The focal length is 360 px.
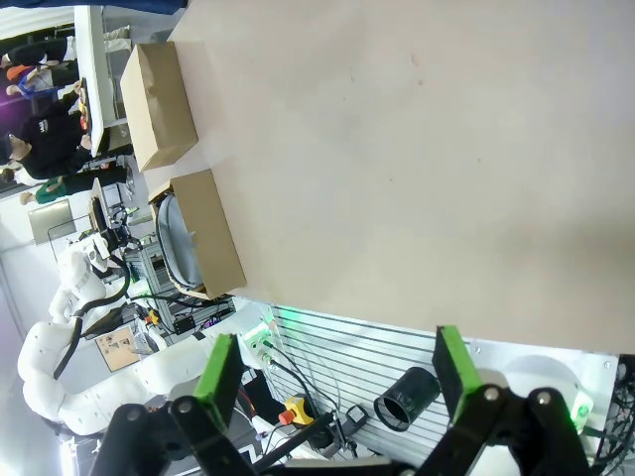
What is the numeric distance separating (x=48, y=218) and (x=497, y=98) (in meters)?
6.847

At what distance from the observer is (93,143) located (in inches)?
70.92

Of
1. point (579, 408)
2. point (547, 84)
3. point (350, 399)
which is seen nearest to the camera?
point (547, 84)

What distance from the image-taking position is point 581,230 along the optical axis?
0.766 ft

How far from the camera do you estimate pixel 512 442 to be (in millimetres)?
86

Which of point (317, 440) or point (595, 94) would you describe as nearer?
point (595, 94)

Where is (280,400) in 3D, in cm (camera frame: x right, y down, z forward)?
(-13.3, 54.6, 117.1)

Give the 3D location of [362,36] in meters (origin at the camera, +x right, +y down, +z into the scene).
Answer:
(0.046, -0.215, 0.324)

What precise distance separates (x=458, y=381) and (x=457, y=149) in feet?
0.807

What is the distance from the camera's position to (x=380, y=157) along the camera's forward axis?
364 millimetres

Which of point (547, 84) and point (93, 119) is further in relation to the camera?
point (93, 119)

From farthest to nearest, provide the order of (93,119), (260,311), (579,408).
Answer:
(93,119)
(260,311)
(579,408)

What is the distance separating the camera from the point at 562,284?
10.18 inches

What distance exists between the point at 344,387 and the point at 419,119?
2.301 ft

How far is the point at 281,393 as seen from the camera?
1.135 m

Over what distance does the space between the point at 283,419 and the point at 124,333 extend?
2.612 m

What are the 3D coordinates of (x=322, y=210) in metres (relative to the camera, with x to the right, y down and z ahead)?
(0.006, -0.044, 0.459)

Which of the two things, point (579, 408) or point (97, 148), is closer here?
point (579, 408)

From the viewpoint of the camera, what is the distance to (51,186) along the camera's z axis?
147.59 inches

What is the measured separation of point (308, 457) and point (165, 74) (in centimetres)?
104.5

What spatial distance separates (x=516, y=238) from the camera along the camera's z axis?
28.1 centimetres

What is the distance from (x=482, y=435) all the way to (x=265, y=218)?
0.519 m

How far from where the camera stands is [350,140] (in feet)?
1.266
